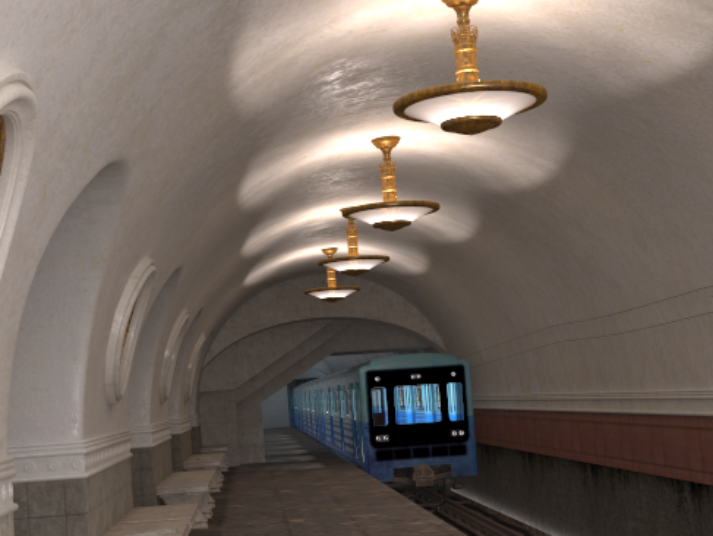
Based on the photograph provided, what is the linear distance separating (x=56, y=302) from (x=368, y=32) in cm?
287

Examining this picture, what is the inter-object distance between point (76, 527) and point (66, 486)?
0.29m

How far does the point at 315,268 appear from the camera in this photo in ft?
86.4

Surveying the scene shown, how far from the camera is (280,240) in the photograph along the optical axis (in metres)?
19.8

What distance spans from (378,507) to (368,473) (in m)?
8.73

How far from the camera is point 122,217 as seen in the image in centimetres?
841

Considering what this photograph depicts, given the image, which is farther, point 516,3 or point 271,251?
point 271,251

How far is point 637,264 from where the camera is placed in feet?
44.3

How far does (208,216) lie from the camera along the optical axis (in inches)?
498

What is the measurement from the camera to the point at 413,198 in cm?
1716

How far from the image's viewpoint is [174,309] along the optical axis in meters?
15.2

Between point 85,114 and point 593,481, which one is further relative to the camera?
point 593,481

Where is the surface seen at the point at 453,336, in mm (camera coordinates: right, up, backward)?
(1940, -1374, -26158)

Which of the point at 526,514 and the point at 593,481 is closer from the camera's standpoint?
the point at 593,481

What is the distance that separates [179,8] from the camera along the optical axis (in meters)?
6.23

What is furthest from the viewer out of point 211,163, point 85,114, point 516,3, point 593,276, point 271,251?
point 271,251

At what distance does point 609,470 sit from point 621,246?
13.7ft

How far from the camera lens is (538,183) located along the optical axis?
550 inches

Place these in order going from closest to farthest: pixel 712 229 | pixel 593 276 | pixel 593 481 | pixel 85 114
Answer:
pixel 85 114, pixel 712 229, pixel 593 276, pixel 593 481

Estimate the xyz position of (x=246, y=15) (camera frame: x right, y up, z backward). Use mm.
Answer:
(-617, 1413, -7308)

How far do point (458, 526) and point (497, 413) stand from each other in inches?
84.7

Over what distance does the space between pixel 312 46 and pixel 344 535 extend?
19.4 ft

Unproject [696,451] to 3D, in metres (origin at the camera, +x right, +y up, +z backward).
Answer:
(3.41, -1.85, -13.10)
